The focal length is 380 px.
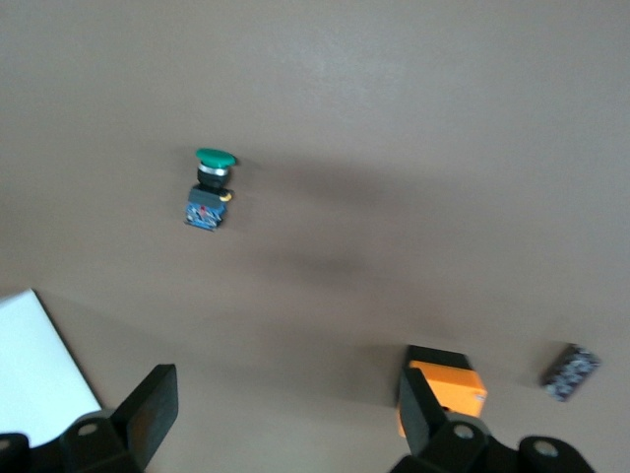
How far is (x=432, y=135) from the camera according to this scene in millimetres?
375

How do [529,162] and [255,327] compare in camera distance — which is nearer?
[529,162]

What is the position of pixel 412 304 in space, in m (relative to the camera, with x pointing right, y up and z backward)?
(0.108, -0.076, -0.432)

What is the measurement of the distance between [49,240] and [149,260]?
121 millimetres

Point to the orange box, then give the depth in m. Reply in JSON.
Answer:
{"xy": [449, 387], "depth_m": 0.391}

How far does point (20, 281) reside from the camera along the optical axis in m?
0.461

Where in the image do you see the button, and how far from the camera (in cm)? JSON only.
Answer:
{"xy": [216, 159], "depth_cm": 37.1}

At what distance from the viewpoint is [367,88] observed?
14.43 inches

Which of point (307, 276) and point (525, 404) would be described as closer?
point (307, 276)

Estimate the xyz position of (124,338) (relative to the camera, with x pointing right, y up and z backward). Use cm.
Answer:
(-24.2, -12.6, -47.5)

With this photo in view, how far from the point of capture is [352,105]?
1.222 ft

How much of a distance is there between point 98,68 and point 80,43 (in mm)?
27

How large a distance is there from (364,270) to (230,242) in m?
0.152

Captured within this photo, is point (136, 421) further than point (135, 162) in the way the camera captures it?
No

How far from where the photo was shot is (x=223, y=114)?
1.260ft

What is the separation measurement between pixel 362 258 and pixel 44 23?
39.6 centimetres

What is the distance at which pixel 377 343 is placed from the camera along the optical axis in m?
0.451

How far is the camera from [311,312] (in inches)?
17.50

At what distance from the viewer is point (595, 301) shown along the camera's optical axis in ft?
1.361
